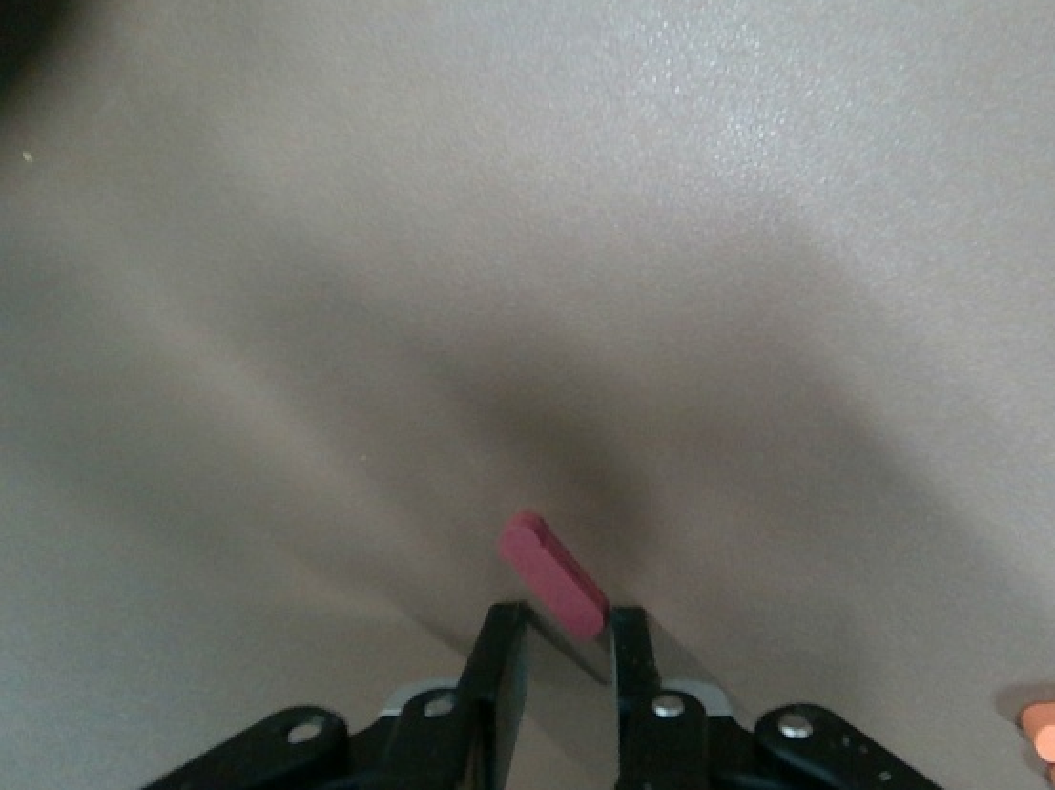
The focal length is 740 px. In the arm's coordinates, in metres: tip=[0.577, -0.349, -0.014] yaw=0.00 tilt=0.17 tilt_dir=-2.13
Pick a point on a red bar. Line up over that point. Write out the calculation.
Red bar: pixel (550, 567)
Where the gripper would land: (569, 648)
Gap right in the image ≈ -0.001 m
Gap up in the image ≈ 0.025 m
Image right, in the arm's axes = (cos(yaw), sin(yaw)) = (cos(0.00), sin(0.00)) = (1.000, 0.000)
Image up, in the arm's axes = (-sin(yaw), cos(yaw)) = (0.000, 1.000)
Move = gap right * image right + gap up * image up = -0.001 * (1.000, 0.000) + 0.025 * (0.000, 1.000) = (-0.001, 0.025) m
Target = tip + move = (0.577, -0.349) + (-0.001, 0.025) = (0.576, -0.324) m
Length of the move = sqrt((-0.001)^2 + 0.025^2) = 0.025 m
Lined up to begin with (within 0.02 m)? 0.025 >= 0.02, so no
